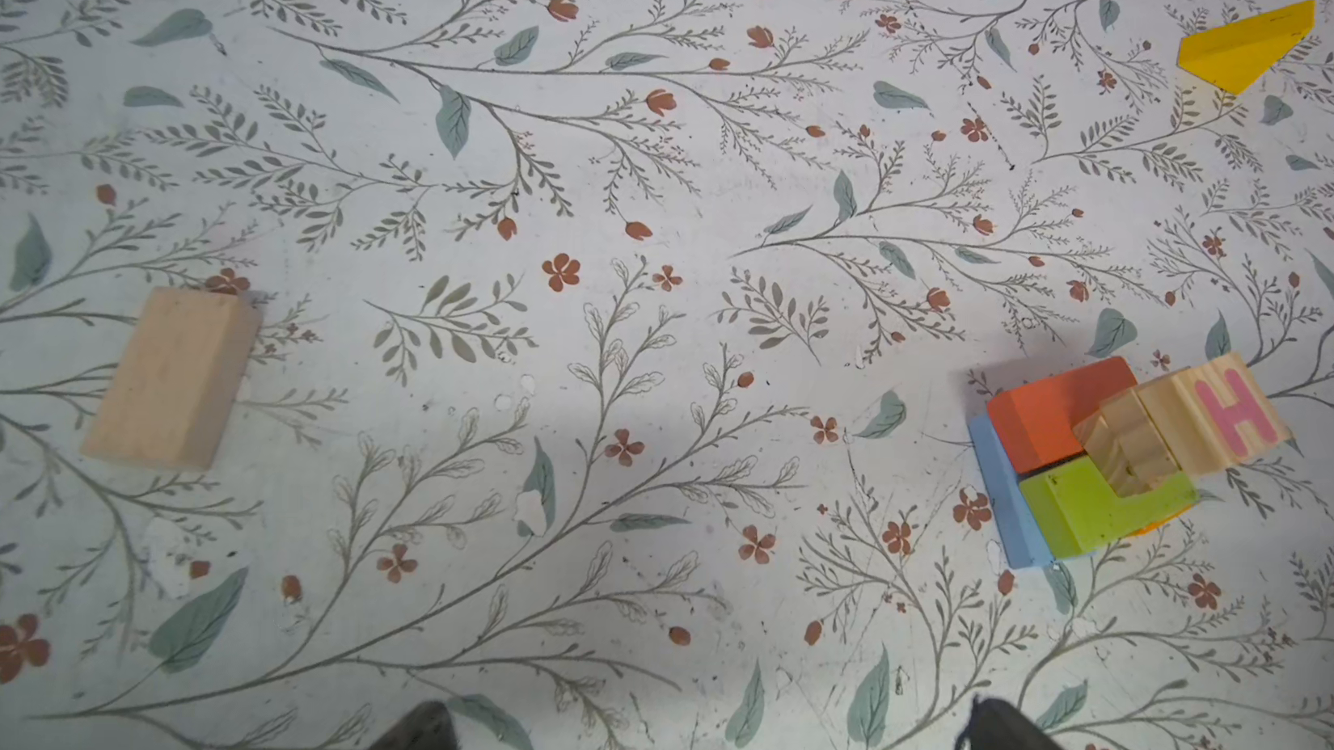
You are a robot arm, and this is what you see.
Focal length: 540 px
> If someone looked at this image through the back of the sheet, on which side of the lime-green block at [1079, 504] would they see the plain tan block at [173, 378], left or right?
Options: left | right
right
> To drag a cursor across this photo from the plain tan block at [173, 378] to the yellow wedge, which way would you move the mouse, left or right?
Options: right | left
right
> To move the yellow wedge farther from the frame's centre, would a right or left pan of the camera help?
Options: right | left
left
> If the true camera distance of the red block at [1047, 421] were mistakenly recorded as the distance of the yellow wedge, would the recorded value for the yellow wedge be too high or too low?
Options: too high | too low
too low
